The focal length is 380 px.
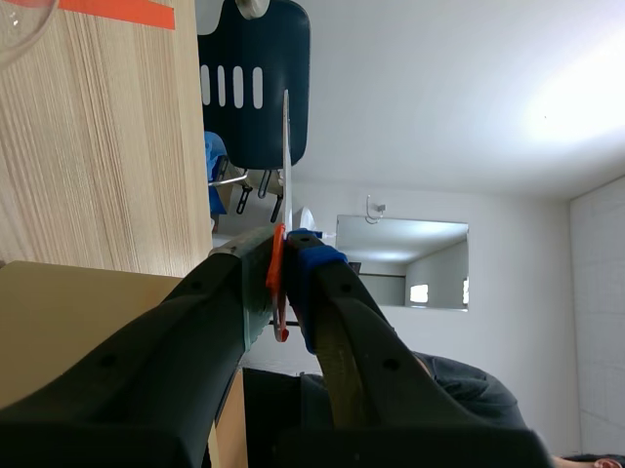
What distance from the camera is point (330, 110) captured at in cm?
179.1

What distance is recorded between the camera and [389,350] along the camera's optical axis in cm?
6.9

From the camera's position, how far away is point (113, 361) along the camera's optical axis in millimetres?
62

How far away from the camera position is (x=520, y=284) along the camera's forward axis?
2.567 m

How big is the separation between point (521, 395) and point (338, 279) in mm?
2947

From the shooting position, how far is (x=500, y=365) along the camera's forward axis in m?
2.518

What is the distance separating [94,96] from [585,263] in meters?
2.898

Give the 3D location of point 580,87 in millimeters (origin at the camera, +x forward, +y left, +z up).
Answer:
(1475, -1025, 567)

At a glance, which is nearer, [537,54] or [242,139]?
[242,139]

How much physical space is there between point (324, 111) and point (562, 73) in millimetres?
966

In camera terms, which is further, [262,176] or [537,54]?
[262,176]

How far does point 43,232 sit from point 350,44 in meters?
1.349

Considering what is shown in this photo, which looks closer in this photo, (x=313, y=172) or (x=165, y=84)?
(x=165, y=84)

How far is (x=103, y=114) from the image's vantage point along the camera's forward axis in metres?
0.283

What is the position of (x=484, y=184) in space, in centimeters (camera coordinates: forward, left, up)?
(246.6, -107.7, 30.6)

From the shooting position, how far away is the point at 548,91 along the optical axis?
1.518 metres

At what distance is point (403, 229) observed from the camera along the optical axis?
2.697 meters

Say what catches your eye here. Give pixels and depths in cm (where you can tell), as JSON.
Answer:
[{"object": "disc", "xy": [285, 146]}, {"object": "box", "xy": [79, 323], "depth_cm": 16.9}]
